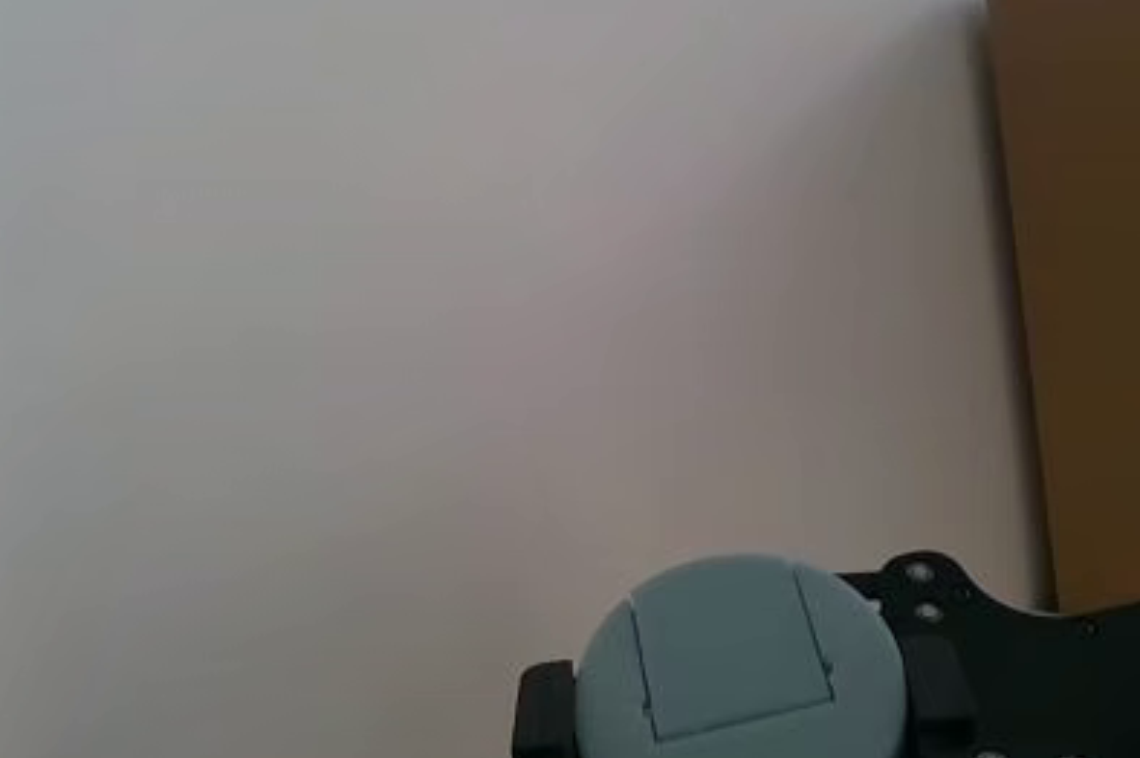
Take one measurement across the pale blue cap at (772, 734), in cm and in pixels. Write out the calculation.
True span ~ 4.9 cm
Opposite edges: (580, 734), (901, 734)
Span in pixels = 901 - 580 = 321 px
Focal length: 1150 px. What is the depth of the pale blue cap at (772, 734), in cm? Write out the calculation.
Distance from the camera = focal length * true span / span in pixels = 1150 * 4.9 / 321 = 17.6 cm
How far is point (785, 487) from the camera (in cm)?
73.1
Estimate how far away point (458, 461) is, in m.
0.56
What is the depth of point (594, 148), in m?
0.62
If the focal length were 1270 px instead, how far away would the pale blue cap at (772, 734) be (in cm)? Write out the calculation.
Distance from the camera = focal length * true span / span in pixels = 1270 * 4.9 / 321 = 19.4 cm
